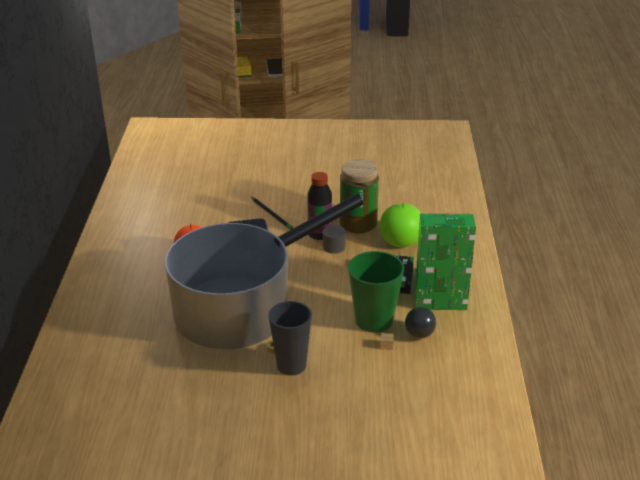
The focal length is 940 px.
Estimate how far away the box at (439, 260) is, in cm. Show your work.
Actual span: about 8.9 cm
Edge pixels: (417, 259), (471, 263)
Apparent span = sqrt((471 - 417)^2 + (263 - 259)^2) = 54 px
Depth = focal length * actual span / apparent span = 940 * 8.9 / 54 = 154.9 cm
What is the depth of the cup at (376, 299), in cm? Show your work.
Actual span: about 13.4 cm
Edge pixels: (376, 251), (376, 332)
Apparent span = 332 - 251 = 81 px
Depth = focal length * actual span / apparent span = 940 * 13.4 / 81 = 155.5 cm
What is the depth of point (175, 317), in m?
1.548
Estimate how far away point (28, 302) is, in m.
1.696
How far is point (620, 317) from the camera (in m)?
2.764
